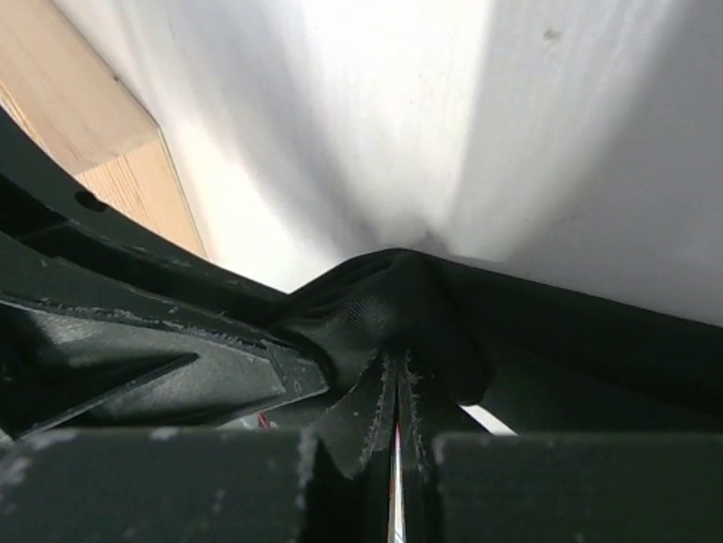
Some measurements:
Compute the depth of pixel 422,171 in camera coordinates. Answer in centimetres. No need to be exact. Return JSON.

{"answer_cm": 13}

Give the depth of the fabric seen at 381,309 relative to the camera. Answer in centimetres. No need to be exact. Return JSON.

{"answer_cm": 14}

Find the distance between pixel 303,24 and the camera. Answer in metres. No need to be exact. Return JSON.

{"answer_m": 0.14}

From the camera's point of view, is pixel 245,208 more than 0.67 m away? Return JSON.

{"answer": false}

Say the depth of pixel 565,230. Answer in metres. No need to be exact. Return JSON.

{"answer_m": 0.10}

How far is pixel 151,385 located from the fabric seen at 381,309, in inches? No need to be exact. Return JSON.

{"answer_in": 3}

